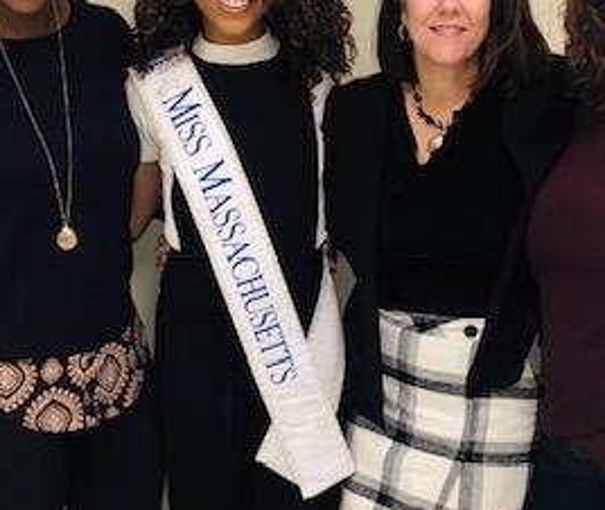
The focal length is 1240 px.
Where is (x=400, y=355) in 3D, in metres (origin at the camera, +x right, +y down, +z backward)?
(0.14, 0.15, -1.82)

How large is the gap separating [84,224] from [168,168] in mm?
169

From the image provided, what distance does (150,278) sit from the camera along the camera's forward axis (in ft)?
7.20

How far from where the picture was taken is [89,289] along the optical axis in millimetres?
1856

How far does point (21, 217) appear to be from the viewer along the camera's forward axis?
180 centimetres

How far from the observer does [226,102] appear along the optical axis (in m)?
1.89

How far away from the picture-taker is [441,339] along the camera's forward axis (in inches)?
69.9

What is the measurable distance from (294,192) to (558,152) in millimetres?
398

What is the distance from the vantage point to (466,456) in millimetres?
1813

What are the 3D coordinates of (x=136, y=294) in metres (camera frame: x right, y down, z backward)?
(-0.30, 0.07, -2.20)

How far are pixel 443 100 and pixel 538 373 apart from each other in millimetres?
421

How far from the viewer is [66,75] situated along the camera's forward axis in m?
1.84

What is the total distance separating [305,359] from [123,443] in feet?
1.09

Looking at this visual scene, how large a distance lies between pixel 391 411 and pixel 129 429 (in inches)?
16.7

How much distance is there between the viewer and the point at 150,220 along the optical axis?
2028mm

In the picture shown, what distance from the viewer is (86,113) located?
184cm

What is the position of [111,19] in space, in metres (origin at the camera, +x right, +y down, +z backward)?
(-0.30, -0.36, -1.94)

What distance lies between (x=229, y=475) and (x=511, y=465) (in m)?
0.46
